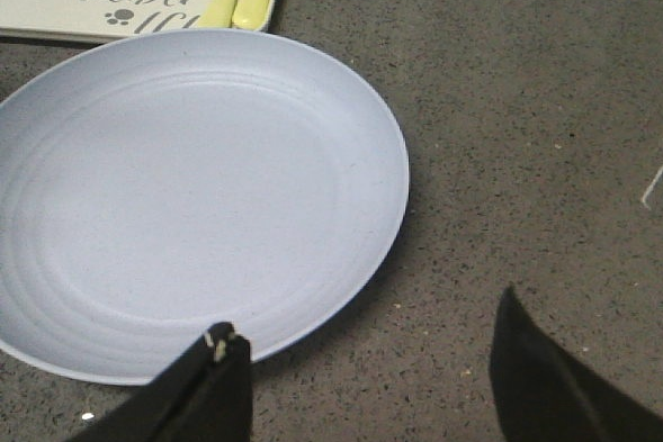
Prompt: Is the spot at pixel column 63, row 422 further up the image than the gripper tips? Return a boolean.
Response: False.

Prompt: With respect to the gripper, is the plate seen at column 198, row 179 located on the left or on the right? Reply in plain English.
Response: To reach the plate seen at column 198, row 179, the hand has to go left.

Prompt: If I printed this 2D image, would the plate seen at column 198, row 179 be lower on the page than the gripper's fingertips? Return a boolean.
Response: False.

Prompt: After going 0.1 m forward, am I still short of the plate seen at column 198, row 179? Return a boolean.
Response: True

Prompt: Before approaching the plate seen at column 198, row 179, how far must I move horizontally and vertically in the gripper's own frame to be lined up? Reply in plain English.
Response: To center the plate seen at column 198, row 179 on the tool axis, the gripper moves 0.094 m left and 0.025 m down.

